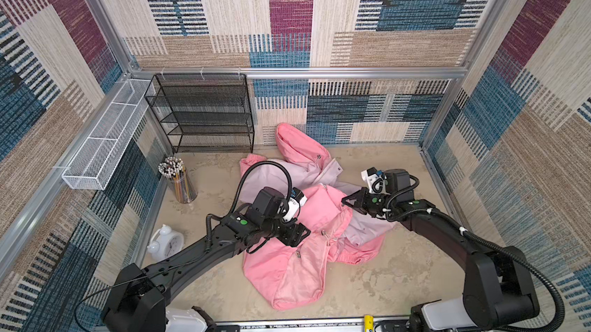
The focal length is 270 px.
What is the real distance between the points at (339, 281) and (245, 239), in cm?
42.6
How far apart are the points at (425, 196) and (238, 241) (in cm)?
81.7
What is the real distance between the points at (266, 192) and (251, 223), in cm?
8.0
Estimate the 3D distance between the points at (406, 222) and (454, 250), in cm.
14.1
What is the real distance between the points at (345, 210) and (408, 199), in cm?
21.5
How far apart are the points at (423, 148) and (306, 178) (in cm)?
62.5
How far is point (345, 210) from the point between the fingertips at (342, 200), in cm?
3.4
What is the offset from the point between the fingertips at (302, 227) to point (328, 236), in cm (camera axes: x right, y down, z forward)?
8.1, 2.9, 0.7
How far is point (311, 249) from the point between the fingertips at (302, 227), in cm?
8.9
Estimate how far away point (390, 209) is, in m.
0.689
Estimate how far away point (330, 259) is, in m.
0.847
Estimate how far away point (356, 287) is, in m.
0.841
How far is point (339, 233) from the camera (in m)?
0.847
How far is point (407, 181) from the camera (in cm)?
69.7
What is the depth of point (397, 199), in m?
0.696
